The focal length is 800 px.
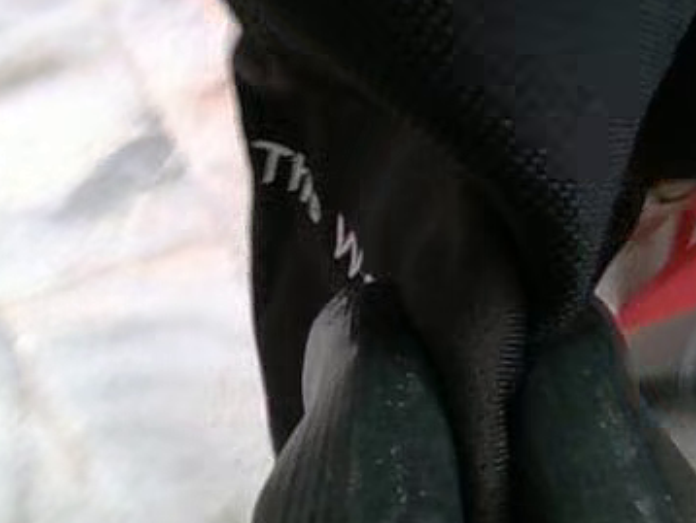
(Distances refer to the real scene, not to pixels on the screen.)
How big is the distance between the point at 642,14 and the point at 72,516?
31.85 inches

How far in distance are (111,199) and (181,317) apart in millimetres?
181

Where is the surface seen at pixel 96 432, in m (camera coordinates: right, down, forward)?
(-0.257, 0.175, 0.820)

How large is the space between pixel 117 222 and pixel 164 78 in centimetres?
25.3

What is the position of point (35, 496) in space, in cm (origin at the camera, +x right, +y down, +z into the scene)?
(-29.9, 22.7, 77.1)

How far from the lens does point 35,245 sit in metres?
0.916

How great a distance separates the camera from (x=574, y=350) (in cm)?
6.5

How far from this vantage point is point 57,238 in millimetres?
927

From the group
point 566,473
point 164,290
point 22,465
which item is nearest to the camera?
point 566,473

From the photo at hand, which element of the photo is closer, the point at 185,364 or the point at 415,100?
the point at 415,100

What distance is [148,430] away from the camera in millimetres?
834

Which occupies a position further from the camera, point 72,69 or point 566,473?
point 72,69

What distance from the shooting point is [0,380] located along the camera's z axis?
82.5cm

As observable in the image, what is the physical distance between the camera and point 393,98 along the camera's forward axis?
0.060m

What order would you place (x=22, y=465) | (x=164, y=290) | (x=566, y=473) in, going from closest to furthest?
(x=566, y=473) → (x=22, y=465) → (x=164, y=290)

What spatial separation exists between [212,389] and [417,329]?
832 mm

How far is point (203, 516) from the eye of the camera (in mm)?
801

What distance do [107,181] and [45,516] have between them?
0.407 metres

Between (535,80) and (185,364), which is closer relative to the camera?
(535,80)

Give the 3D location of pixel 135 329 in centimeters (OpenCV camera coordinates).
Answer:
(-23.6, 7.6, 89.2)

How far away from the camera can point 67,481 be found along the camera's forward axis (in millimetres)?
786

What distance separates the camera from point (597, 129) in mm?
62

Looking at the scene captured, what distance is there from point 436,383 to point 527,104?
2.4cm
